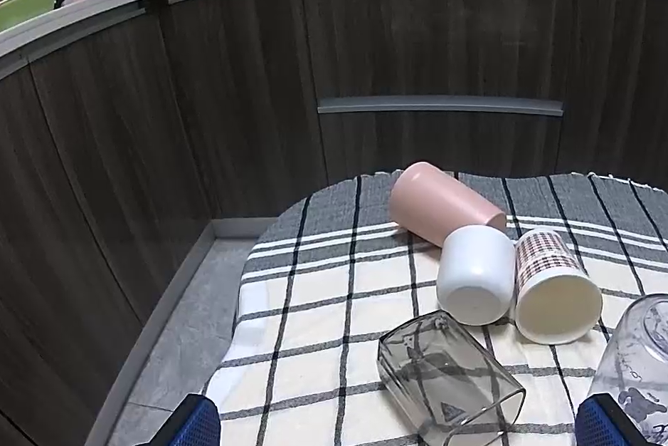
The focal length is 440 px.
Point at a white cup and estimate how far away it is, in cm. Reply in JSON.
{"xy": [475, 268], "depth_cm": 34.4}
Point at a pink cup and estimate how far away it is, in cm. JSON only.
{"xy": [428, 204], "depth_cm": 42.3}
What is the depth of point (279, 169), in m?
1.122
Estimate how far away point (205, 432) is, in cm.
9.6
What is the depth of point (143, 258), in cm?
90.7
